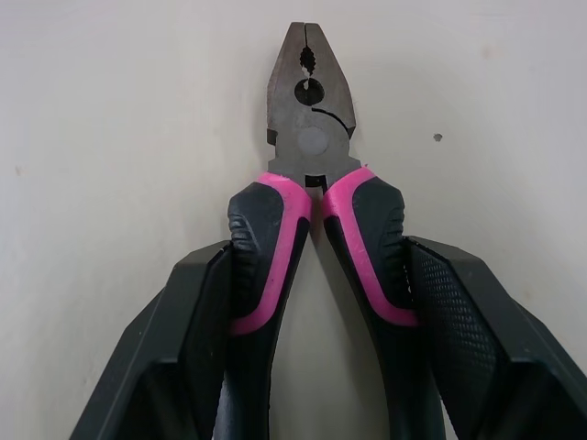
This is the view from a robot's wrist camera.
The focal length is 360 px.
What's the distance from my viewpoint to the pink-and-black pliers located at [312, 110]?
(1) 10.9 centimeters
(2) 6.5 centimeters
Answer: 1
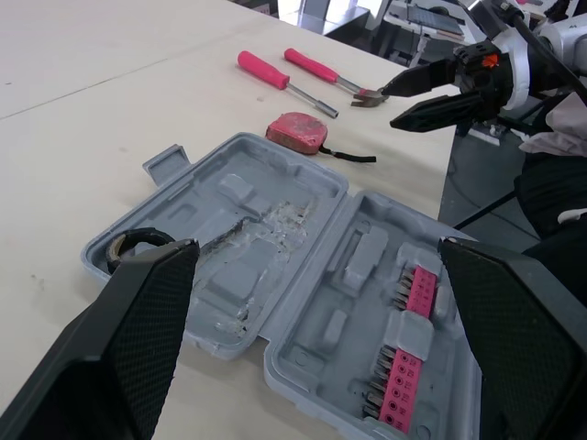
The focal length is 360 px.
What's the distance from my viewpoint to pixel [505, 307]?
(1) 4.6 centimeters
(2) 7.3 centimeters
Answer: 2
